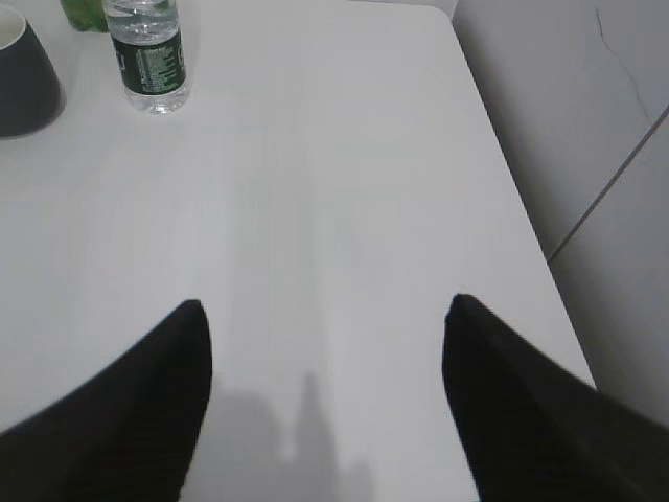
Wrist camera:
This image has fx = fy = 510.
How far to the left or right of where the gripper is pointing is the black cup at column 31, row 91?
That's 9.5in to the left.

How far sideways must you move the gripper to be aligned with the bottle at column 144, row 31?
5.6in to the left.

How far forward must the end effector still travel before its fingertips draw level with the black cup at column 31, row 91?
Estimated 13.5in.

Forward gap along the tool axis between gripper tips and the bottle at column 144, row 31?
13.7in forward.

